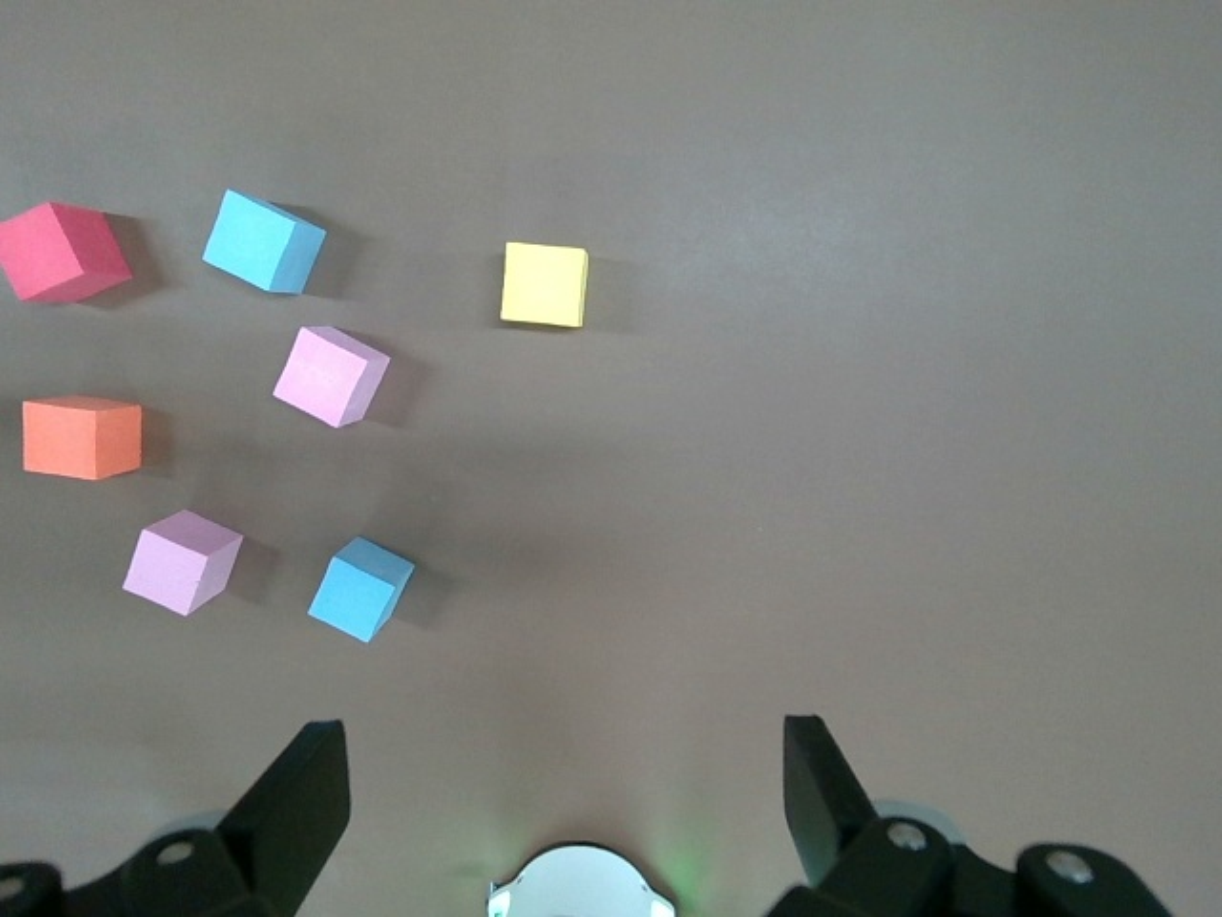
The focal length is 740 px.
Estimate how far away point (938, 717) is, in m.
0.70
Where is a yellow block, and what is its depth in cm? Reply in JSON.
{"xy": [545, 276], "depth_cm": 57.9}
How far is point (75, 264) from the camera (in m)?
0.59
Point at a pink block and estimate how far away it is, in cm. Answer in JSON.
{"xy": [333, 373], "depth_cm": 59.8}
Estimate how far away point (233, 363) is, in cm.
66.0
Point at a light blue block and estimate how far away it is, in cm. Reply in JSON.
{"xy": [260, 243], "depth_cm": 58.0}
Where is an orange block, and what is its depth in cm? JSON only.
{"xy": [79, 438], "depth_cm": 61.2}
